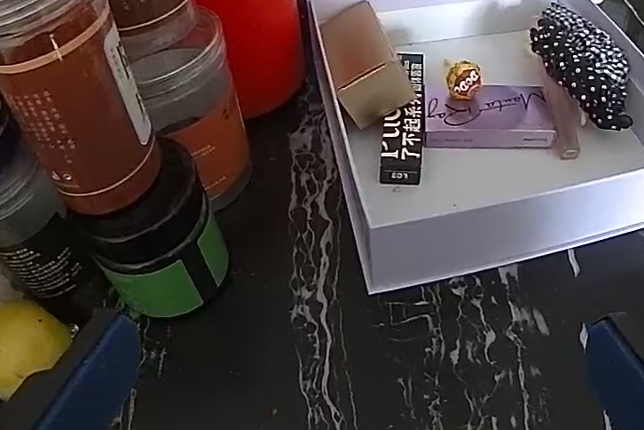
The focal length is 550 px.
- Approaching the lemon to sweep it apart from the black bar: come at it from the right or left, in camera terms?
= right
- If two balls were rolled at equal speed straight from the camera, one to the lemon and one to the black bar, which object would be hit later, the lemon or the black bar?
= the black bar
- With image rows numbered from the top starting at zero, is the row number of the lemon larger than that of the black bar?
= yes
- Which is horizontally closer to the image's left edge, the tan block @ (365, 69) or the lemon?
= the lemon
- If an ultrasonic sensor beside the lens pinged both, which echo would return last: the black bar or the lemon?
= the black bar
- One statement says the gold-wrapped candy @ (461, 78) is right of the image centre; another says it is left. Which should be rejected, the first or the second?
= the second
